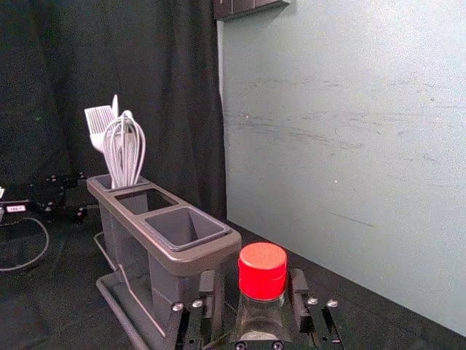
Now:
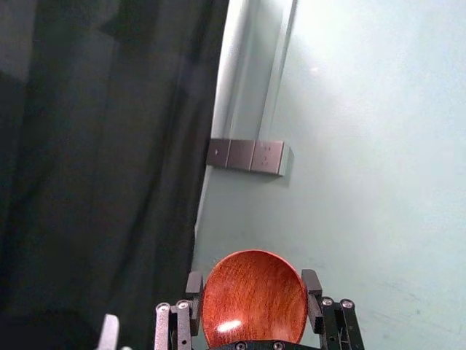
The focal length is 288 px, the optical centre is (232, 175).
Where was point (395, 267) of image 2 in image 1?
[408, 60]
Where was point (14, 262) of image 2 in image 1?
[74, 135]
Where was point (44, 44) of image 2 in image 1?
out of view
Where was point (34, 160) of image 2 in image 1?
[55, 42]
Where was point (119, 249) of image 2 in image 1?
[155, 116]
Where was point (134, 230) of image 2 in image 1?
[163, 98]
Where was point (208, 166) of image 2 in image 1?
[219, 22]
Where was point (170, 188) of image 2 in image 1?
[186, 52]
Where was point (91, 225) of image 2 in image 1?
[124, 98]
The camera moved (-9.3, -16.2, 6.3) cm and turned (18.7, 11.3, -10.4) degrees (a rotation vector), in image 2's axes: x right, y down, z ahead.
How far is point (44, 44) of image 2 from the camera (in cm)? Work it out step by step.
Match in image 1: out of view, so can't triangulate
Depth ≈ 64.9 cm
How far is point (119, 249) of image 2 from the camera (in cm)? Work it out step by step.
Match in image 1: (155, 116)
Lens distortion: small
With the camera's turn undone = (155, 116) rotated by (-18.7, -11.3, 10.4) degrees = (96, 191)
Parallax in y = 191 - 249 = -58 px
Pixels from centre = 191 - 175 = 16 px
Depth = (focal length * move down - pixels from centre * move ahead) / parallax = (288 * (-16.2) - 16 * 6.3) / (-58) = (-4665.6 - 100.8) / (-58) = -4766.4 / (-58) = 82.2 cm
